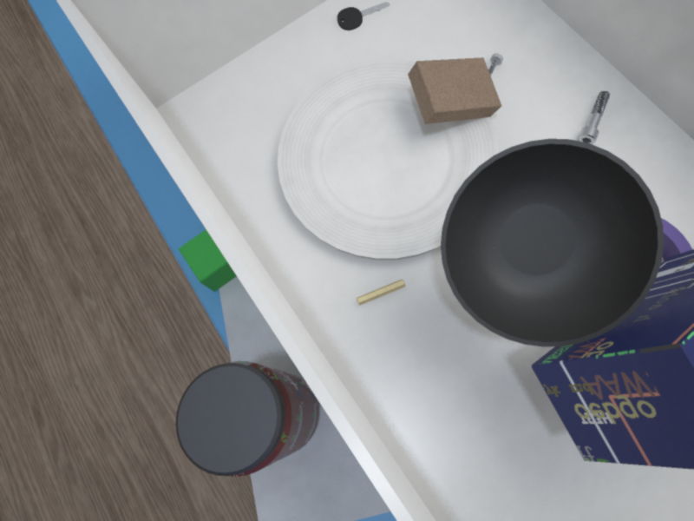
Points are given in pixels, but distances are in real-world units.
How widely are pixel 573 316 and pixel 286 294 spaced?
236mm

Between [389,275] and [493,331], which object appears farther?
[389,275]

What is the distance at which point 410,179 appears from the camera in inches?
17.99

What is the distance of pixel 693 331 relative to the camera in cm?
22.8

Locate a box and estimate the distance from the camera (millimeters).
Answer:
(454, 89), 427 millimeters

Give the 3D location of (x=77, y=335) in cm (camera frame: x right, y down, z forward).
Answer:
(-74.1, 20.6, 134.9)

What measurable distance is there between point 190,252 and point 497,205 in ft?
0.834

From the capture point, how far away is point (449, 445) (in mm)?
393

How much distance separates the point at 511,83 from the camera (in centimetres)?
48.1

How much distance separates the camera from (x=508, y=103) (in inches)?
18.70

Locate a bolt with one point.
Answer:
[594, 119]

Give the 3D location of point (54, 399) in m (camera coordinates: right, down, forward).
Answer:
(-0.779, 0.370, 1.304)

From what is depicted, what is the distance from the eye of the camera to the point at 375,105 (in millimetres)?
482

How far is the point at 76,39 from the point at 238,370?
0.473 metres

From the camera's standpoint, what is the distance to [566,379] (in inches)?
11.29

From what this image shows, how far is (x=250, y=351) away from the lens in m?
0.431

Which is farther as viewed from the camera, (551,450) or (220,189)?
(220,189)

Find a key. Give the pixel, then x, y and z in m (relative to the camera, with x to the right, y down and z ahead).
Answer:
[356, 16], at (0.010, -0.256, 0.515)

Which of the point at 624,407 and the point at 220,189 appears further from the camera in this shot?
the point at 220,189

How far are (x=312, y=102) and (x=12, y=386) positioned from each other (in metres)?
1.309
